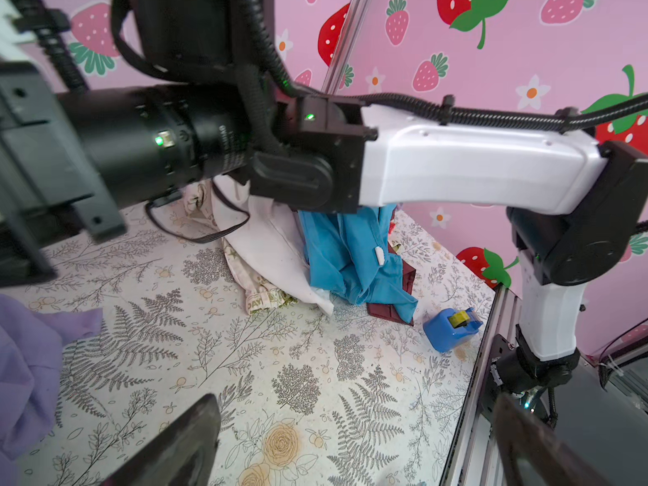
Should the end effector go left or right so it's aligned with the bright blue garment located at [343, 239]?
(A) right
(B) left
(B)
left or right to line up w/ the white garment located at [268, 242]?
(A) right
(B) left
(B)
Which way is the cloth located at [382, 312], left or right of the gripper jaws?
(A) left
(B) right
(B)
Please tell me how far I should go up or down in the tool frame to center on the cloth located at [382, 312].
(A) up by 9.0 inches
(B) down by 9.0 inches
(B)
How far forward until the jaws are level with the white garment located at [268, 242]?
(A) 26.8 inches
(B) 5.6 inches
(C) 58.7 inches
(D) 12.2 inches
(D)
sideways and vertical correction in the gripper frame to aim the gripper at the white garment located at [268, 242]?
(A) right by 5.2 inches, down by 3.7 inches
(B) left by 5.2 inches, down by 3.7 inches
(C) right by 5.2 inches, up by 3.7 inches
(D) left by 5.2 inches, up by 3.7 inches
(B)
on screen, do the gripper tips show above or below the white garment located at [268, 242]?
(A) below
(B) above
(A)
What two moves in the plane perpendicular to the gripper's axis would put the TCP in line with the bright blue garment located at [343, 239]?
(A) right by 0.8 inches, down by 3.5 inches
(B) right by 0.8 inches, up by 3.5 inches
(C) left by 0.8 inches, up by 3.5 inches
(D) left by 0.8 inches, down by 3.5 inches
(D)
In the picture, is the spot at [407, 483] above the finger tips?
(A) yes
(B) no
(B)
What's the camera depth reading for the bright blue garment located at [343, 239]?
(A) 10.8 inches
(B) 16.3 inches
(B)
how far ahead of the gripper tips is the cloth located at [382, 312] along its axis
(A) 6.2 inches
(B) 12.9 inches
(B)
